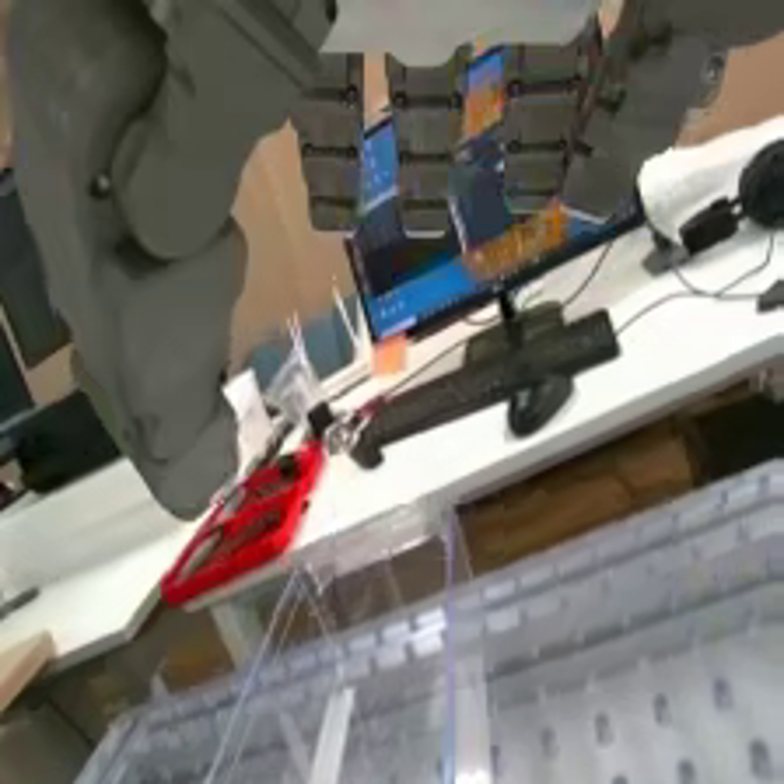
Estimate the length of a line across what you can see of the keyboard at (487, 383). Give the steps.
True size ≈ 42.4 cm
Endpoints: (361, 436), (613, 331)
Apparent size = √((613 − 361)² + (436 − 331)²) = 273 px
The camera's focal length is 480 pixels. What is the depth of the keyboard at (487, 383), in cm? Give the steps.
Depth = focal length × true size ÷ apparent size = 480 × 42.4 ÷ 273 = 74.5 cm
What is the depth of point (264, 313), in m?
2.790
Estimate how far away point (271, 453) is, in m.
1.252
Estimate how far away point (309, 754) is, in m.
0.277
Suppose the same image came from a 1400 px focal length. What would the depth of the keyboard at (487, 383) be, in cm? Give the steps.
Depth = focal length × true size ÷ apparent size = 1400 × 42.4 ÷ 273 = 217.4 cm
